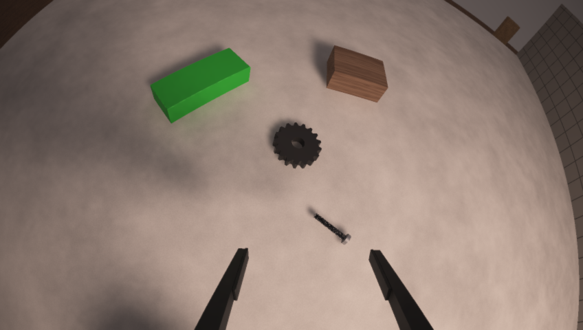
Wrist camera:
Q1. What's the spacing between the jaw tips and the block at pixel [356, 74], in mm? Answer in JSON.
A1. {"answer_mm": 199}

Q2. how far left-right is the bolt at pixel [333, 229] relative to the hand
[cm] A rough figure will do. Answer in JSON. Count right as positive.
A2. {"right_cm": 2}

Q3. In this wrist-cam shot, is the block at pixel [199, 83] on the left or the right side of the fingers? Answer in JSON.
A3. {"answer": "left"}

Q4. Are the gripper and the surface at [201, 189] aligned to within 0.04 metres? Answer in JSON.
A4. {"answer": false}

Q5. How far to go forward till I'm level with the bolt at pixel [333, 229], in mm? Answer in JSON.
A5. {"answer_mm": 62}

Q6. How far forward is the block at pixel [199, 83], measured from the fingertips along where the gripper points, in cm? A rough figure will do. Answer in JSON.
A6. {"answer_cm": 11}

